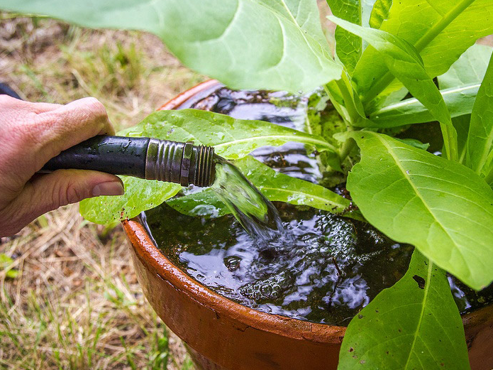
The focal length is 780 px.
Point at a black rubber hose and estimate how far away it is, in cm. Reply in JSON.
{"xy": [104, 155], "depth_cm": 52.9}
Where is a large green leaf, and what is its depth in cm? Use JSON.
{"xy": [197, 133], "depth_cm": 62.7}
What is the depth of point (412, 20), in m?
0.56
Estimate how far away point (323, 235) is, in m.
0.61
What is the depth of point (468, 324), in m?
0.53
